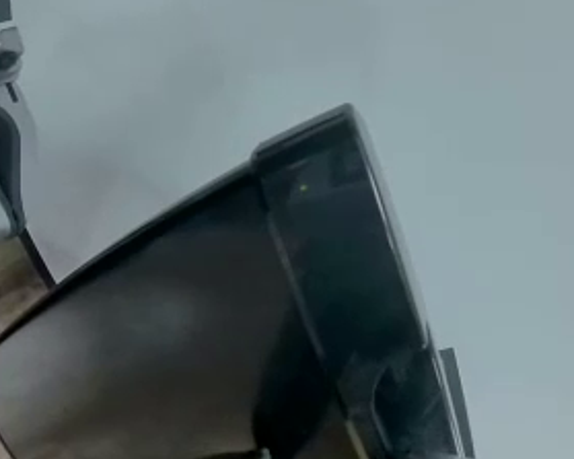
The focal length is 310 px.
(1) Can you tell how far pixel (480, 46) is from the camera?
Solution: 0.481 metres
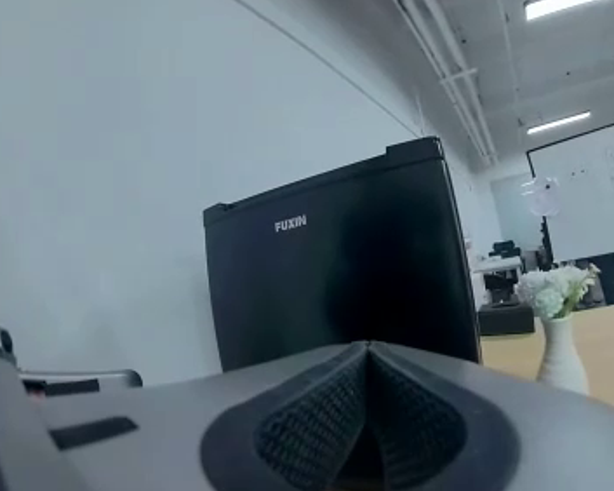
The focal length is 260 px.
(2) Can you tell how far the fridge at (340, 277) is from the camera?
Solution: 0.325 metres
